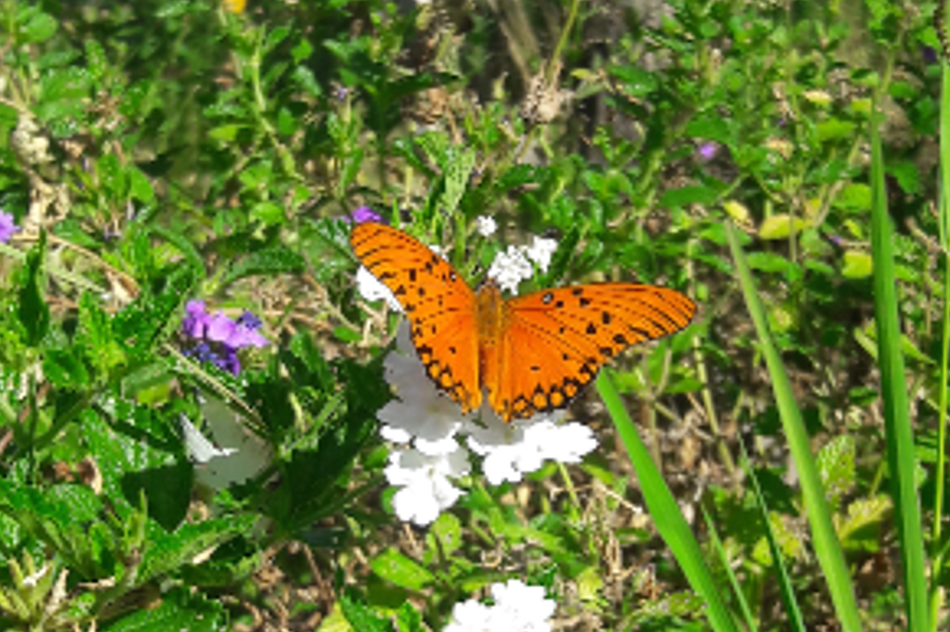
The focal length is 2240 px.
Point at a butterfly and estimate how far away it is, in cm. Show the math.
Position in the image: (515, 329)
Endpoints: (358, 257), (689, 322)
Apparent span = sqrt((689 - 358)^2 + (322 - 257)^2) = 337 px
Physical span ≈ 7.0 cm
Distance from the camera = focal length * physical span / apparent span = 2240 * 7.0 / 337 = 46.5 cm
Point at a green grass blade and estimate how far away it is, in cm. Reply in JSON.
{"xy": [918, 620], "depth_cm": 42.2}
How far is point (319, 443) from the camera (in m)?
0.451
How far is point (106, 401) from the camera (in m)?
0.458
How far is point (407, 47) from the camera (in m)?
0.692
